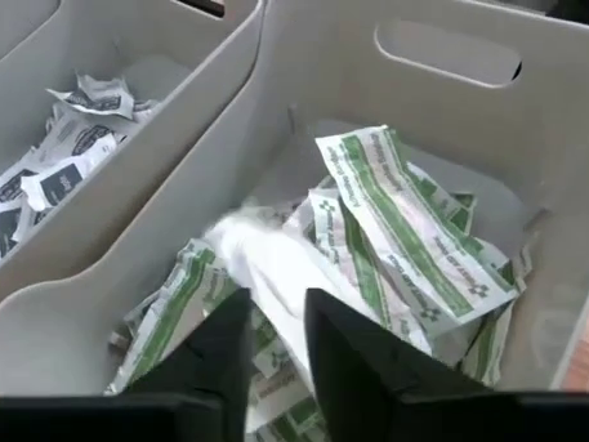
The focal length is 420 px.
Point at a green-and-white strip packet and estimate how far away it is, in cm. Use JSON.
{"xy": [458, 289], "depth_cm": 13.8}
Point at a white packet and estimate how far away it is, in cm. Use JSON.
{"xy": [102, 97], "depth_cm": 24.6}
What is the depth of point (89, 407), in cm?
3.5
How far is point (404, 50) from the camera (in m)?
0.181
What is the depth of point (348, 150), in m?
0.168
